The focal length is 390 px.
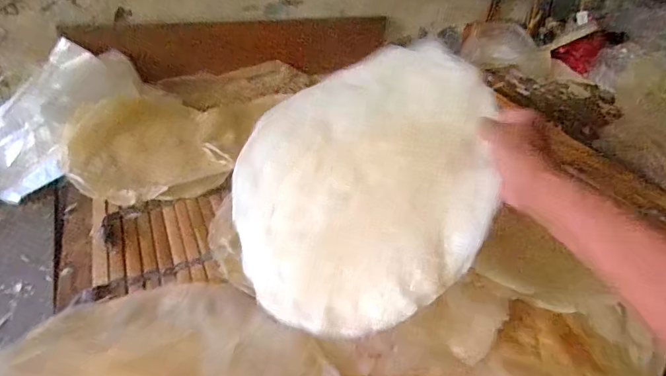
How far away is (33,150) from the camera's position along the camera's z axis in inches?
32.79

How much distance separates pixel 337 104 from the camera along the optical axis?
50.9cm

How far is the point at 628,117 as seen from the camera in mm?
1279

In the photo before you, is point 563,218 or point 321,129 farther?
point 321,129

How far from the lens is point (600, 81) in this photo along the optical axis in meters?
1.449

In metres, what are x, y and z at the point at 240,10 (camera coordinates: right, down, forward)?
(-0.260, -0.497, 1.101)

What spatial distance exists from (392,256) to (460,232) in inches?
2.75

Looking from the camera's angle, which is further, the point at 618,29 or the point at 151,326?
the point at 618,29

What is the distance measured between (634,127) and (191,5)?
1.363 metres

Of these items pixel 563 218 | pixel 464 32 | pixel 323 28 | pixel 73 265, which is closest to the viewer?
pixel 563 218

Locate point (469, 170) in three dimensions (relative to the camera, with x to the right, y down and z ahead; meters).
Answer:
(0.134, -0.017, 0.386)

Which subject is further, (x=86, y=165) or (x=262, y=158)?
(x=86, y=165)

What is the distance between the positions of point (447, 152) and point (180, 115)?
739mm

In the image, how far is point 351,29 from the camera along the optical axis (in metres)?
1.276

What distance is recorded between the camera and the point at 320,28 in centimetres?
123.1

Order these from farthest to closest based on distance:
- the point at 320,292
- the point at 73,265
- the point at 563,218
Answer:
the point at 73,265 → the point at 320,292 → the point at 563,218

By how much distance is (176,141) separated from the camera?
884 millimetres

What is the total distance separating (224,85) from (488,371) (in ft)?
3.135

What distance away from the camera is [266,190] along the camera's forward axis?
514 millimetres

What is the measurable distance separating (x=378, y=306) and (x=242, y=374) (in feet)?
0.682

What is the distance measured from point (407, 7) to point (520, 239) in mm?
1039

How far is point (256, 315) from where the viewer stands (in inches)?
20.78

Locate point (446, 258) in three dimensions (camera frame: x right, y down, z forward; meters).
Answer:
(0.105, 0.065, 0.363)
